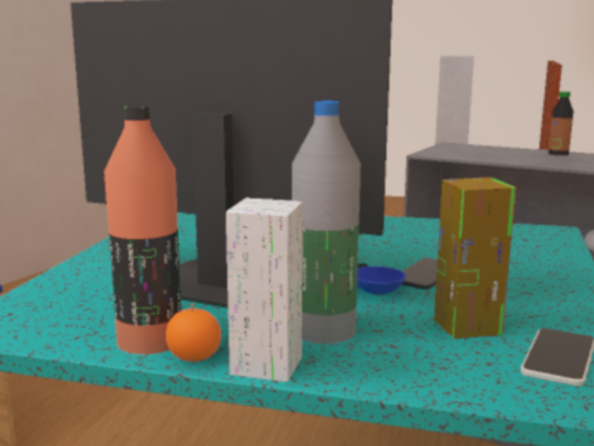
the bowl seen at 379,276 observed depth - 119.2 cm.
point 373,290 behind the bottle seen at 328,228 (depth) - 20.5 cm.
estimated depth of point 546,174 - 225.0 cm.
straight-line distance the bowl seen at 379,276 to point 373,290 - 6.8 cm.
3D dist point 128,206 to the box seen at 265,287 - 19.8 cm.
